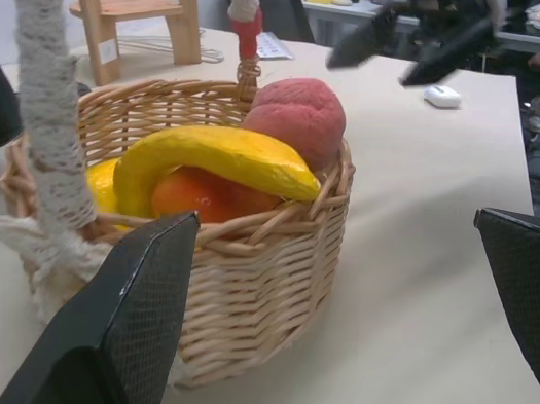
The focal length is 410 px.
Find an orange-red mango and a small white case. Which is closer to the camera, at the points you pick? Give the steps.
Orange-red mango: at (202, 195), depth ≈ 20.9 cm
Small white case: at (443, 97), depth ≈ 57.8 cm
Compare the depths: 20.9 < 57.8
Answer: orange-red mango
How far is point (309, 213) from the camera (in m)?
0.190
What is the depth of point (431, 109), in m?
0.570
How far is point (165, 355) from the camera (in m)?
0.074
